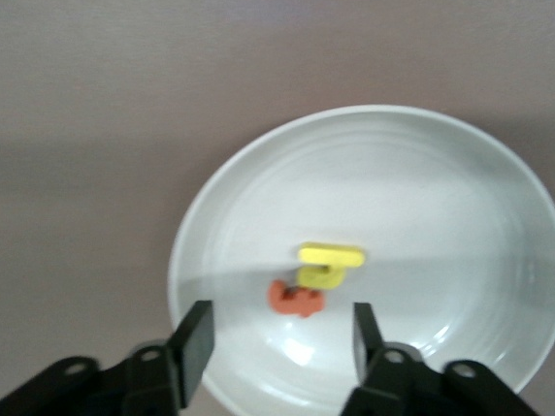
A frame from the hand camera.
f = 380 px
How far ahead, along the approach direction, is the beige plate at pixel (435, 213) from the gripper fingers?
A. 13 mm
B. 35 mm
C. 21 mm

B. 35 mm

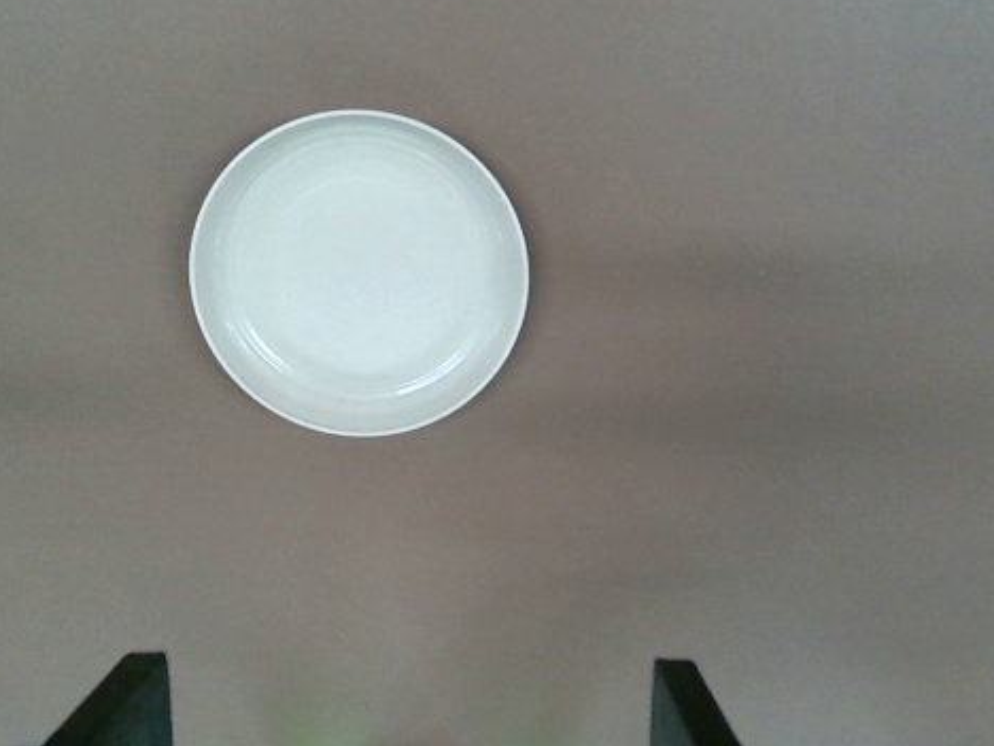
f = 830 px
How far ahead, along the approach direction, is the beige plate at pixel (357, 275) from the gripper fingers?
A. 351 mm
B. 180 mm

A. 351 mm

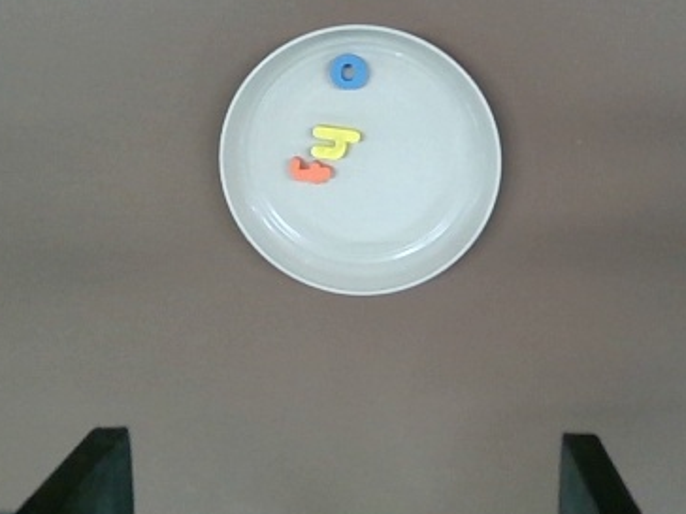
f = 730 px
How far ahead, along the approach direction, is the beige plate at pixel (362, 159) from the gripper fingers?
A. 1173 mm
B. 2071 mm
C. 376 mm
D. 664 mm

C. 376 mm

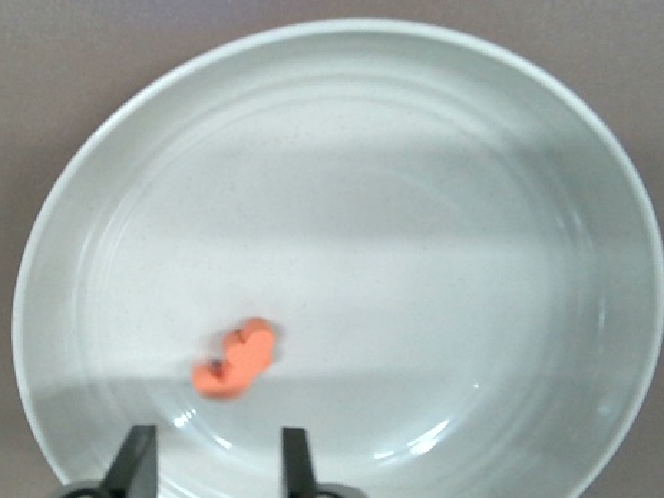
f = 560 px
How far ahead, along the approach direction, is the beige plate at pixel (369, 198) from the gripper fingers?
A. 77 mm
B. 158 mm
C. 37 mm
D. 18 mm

D. 18 mm

